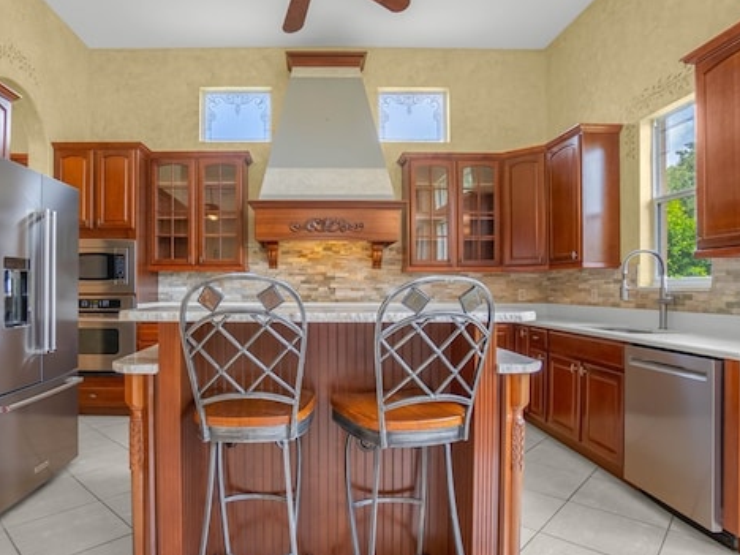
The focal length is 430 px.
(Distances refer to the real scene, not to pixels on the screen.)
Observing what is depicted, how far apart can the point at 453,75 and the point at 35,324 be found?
438 centimetres

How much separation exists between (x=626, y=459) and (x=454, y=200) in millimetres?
2614

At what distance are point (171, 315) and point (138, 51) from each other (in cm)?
421

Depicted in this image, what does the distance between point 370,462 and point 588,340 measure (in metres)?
1.90

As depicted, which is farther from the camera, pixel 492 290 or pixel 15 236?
pixel 492 290

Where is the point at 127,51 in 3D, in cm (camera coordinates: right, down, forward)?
(-255, -237, 425)

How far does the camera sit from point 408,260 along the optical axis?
438 cm

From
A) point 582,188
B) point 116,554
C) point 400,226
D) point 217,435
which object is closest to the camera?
point 217,435

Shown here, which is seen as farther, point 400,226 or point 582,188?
point 400,226

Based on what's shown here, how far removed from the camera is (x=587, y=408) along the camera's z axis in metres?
3.02

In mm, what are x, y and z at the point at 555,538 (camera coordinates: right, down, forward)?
(864, 1237, 2126)

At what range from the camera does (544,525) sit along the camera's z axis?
2237 mm

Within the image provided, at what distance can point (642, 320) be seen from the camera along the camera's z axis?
334cm

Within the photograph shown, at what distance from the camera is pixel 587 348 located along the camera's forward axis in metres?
3.01

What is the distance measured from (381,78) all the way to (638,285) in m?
3.08

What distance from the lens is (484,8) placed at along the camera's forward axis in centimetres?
399

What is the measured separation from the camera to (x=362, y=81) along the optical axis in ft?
14.6

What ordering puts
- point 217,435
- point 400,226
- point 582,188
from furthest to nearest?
point 400,226
point 582,188
point 217,435

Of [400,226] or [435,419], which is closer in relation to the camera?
[435,419]

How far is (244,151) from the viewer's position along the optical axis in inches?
165

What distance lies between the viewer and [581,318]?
4.01 metres

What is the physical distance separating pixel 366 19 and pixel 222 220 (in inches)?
91.2

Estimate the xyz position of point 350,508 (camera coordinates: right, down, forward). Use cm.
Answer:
(-8, 89, 164)
